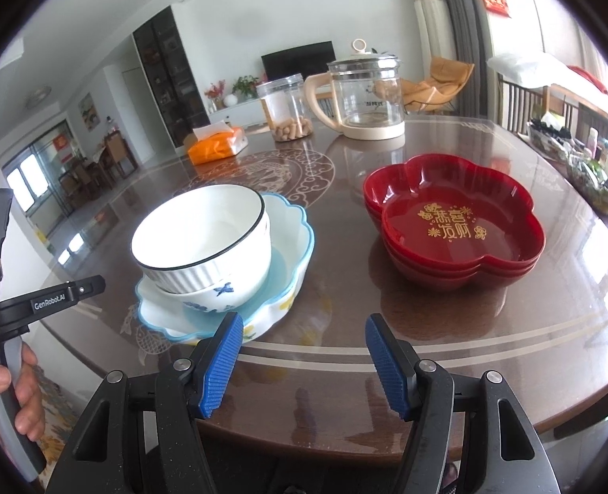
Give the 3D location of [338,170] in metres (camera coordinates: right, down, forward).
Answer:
(0.056, -0.124, 0.379)

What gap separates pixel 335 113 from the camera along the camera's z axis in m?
0.483

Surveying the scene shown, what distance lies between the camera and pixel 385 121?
43.9cm

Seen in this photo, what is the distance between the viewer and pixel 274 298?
0.151 meters

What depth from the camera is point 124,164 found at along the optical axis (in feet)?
10.997

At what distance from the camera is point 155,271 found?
0.133 metres

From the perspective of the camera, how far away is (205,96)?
8.584 feet

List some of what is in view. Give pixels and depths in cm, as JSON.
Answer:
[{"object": "blue-rimmed dish", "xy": [293, 245], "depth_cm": 23.0}, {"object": "red plates", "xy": [455, 225], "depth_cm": 20.3}, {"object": "ribbed white bowl", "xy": [204, 237], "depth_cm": 21.1}]

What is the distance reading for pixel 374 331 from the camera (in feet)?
0.329

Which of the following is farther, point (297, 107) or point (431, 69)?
point (431, 69)

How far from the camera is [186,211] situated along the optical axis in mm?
209

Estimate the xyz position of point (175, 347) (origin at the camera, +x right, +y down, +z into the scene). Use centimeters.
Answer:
(-12.3, 9.6, 19.7)

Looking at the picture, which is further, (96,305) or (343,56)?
(343,56)

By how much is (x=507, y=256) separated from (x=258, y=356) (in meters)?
0.231

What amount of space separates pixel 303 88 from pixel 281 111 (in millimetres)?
82

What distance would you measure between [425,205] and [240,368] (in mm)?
236

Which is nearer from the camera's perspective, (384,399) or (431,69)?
(384,399)

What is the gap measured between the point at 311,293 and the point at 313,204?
14.3 centimetres
